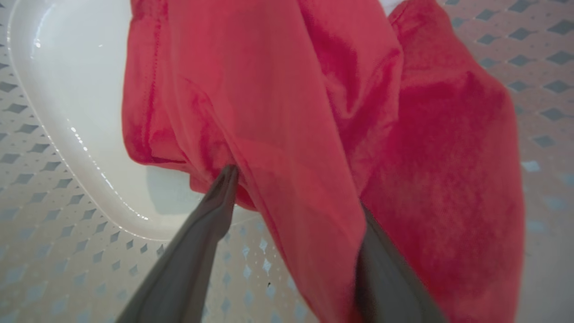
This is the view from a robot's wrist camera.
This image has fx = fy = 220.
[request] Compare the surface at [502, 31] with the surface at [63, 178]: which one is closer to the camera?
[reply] Closer: the surface at [502, 31]
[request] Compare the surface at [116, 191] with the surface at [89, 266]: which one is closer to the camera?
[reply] Closer: the surface at [89, 266]
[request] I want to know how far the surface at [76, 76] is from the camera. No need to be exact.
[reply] Its depth is about 14 cm.
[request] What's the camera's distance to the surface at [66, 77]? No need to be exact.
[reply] It's roughly 14 cm from the lens.
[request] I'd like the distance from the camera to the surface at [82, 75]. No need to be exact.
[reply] Depth: 14 cm.
